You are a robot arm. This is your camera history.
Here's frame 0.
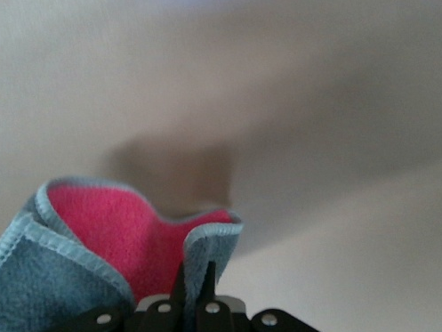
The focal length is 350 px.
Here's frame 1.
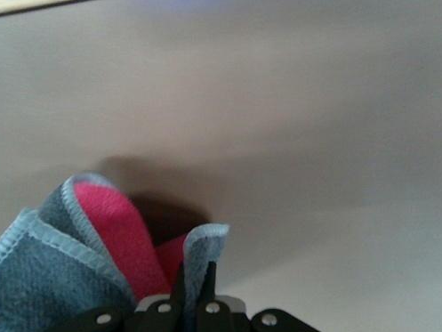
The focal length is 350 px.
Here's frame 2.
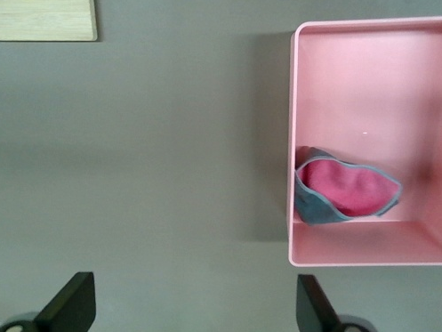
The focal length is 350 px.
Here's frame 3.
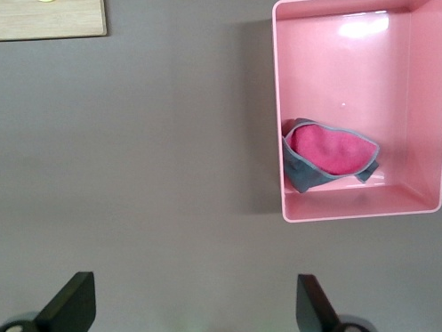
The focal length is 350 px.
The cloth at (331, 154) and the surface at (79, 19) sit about 18.5 inches from each other.
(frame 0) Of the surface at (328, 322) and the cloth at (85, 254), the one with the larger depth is the surface at (328, 322).
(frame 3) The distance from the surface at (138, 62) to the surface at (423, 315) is 28.6 inches.
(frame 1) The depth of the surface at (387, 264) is 9.8 inches.
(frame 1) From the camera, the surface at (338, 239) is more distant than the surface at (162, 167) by 1.5 inches.
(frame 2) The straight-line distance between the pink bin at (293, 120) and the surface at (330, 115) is 4.8 inches.
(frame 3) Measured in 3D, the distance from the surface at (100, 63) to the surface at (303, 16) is 13.5 inches.
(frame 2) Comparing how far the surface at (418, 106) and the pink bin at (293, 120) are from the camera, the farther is the surface at (418, 106).
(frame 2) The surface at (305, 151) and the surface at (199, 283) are 12.1 inches apart.
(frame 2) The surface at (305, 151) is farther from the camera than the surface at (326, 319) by 16.2 inches.
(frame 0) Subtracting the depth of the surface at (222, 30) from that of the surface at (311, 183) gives 1.9 inches.
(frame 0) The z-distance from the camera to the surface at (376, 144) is 8.8 inches.
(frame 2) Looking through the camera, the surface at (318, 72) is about 19.0 inches away.
